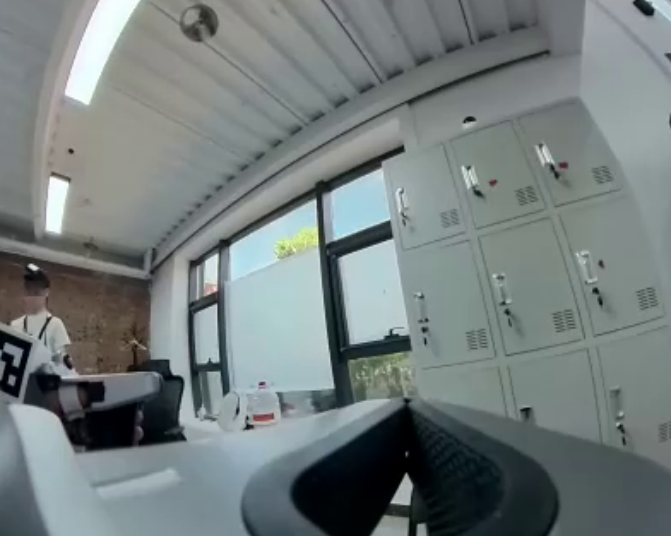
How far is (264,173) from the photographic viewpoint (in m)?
2.38

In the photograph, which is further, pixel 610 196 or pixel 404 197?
pixel 404 197

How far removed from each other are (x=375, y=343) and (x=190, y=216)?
281.5 centimetres

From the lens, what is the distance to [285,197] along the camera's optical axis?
2595mm

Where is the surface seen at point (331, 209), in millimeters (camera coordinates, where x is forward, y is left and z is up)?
(2315, 48, 516)

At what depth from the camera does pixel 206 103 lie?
5.923 ft

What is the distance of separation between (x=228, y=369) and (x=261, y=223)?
1.65 m

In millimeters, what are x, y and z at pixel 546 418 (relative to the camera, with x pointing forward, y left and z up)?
(538, -609, -473)

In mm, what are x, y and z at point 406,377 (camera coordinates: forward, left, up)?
(1611, -450, -745)

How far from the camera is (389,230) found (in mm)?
1829

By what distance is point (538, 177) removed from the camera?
2.236 feet

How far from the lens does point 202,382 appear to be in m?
3.28

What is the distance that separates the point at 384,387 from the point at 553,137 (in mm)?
1760

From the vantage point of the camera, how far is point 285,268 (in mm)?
2529

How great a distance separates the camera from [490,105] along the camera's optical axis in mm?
1270

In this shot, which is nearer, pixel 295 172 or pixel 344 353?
pixel 344 353

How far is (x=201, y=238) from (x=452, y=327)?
10.760ft

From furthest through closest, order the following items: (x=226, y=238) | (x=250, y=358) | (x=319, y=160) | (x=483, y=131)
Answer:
(x=226, y=238), (x=250, y=358), (x=319, y=160), (x=483, y=131)

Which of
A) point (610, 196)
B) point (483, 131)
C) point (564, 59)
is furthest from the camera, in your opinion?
point (564, 59)

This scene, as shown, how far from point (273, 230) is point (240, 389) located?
170.9 centimetres

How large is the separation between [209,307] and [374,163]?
2661 mm

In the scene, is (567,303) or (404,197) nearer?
(567,303)

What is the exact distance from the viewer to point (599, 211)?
0.54 meters
